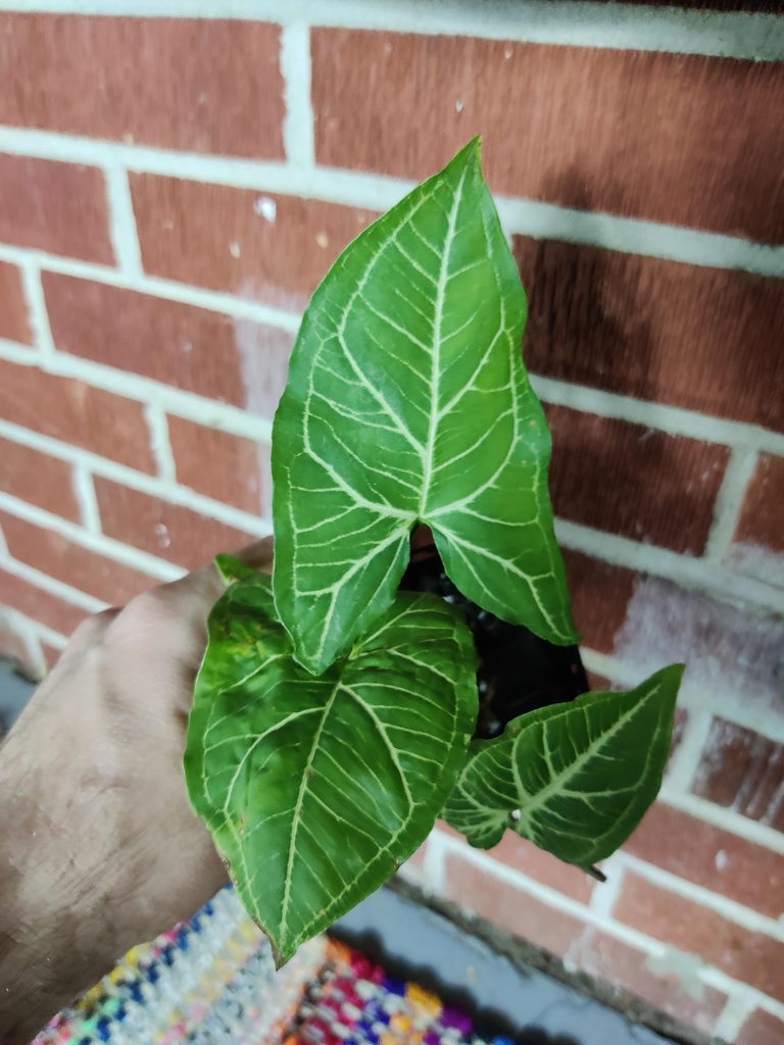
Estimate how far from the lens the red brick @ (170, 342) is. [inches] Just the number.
36.3
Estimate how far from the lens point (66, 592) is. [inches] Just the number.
49.4
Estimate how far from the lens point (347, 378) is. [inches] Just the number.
23.1
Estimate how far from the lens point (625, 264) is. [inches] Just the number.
26.9
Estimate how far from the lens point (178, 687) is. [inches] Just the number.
29.8
